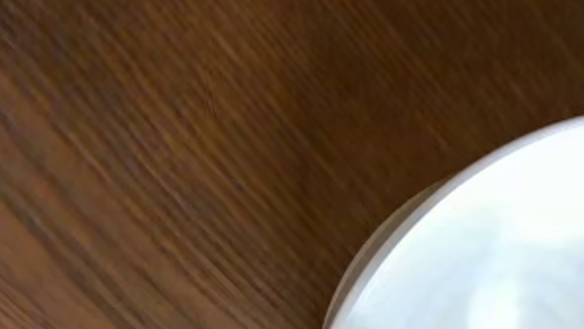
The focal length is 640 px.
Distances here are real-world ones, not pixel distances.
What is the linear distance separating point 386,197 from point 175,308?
0.176ft

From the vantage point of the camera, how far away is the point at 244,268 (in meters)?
0.144

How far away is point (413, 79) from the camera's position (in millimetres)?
146

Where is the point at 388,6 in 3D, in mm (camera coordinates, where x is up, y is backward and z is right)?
(35, -144, 22)

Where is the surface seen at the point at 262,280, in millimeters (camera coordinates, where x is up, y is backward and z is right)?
(-26, -144, -6)

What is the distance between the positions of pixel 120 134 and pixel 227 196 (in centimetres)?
2.6

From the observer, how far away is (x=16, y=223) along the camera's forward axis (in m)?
0.138

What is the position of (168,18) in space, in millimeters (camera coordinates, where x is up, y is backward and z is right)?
(30, -139, -26)

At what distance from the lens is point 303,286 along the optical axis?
0.145m

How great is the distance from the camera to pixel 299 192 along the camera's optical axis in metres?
0.144

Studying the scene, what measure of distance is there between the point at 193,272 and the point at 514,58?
0.290 ft

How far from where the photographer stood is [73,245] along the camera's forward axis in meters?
0.139

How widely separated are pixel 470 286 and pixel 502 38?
58 mm

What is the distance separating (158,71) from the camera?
5.48 inches

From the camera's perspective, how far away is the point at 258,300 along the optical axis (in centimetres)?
14.4

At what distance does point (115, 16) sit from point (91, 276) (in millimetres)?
55

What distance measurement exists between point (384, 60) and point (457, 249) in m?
0.047

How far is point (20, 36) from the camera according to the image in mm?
136
